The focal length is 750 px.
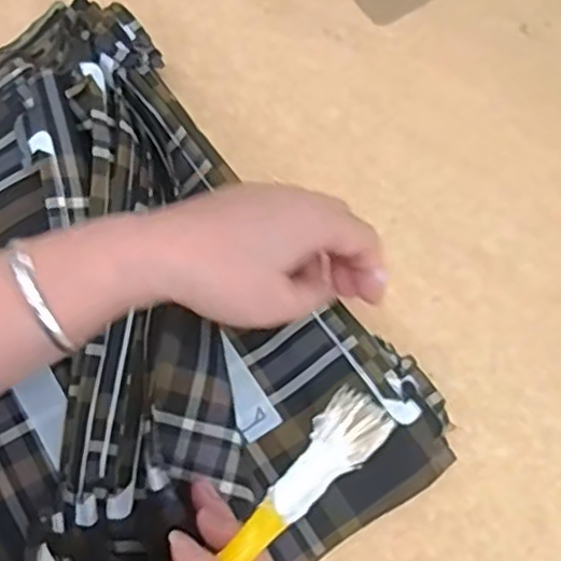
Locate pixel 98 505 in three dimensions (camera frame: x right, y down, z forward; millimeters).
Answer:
(-97, 120, 384)

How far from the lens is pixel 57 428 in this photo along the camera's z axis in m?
0.40

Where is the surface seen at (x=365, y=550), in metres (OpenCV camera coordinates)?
(0.047, 0.160, 0.454)

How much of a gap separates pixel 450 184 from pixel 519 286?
0.273 ft

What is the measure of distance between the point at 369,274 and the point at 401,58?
0.24 metres

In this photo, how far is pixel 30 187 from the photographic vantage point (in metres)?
0.44

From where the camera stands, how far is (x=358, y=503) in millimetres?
449

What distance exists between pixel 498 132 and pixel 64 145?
31.3 cm

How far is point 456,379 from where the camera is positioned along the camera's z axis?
1.649 feet

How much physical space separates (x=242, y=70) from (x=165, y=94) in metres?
0.07

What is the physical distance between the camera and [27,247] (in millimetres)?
326

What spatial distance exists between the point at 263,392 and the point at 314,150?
181 mm

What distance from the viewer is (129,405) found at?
0.40 meters

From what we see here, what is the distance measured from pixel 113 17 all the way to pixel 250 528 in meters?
0.34

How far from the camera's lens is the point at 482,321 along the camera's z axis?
523 millimetres

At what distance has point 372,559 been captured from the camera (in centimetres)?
45.3

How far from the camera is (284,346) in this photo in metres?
0.46

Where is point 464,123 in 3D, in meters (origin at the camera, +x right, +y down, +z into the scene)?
(0.126, -0.111, 0.563)
